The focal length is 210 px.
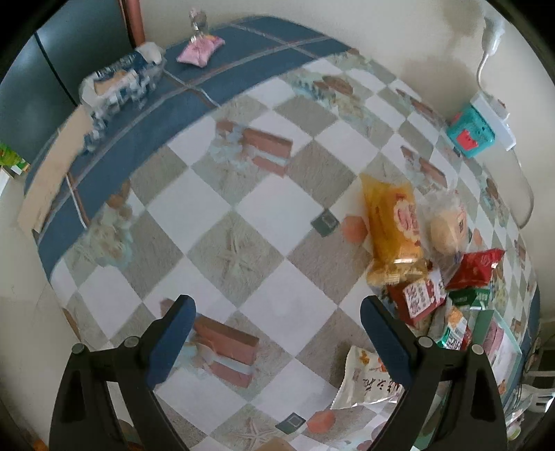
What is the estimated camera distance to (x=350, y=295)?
18.7 cm

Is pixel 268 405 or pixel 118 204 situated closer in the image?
pixel 268 405

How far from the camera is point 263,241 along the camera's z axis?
0.190 meters

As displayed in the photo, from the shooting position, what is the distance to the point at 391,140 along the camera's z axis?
0.798 feet

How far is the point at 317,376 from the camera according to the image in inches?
6.49

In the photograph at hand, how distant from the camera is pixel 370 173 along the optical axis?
0.223m

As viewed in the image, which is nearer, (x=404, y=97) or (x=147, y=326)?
(x=147, y=326)

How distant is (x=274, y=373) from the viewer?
0.162 m

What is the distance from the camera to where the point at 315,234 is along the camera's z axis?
197 mm

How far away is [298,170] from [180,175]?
0.402 ft

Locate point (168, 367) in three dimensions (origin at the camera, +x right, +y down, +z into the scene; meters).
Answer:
(-0.045, 0.054, 0.069)

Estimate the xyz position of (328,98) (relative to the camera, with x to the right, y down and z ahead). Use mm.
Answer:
(73, -198, 248)

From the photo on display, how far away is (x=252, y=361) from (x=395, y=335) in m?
0.134

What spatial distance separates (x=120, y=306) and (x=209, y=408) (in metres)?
0.129

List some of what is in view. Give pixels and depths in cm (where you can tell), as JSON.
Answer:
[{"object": "white packet", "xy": [364, 378], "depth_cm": 15.4}, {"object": "pink packet", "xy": [199, 52]}, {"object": "blue-white wrapped pack", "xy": [121, 83]}]

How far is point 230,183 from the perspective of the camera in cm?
20.0

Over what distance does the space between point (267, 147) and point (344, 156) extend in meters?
0.087

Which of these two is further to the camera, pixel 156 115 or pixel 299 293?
pixel 156 115
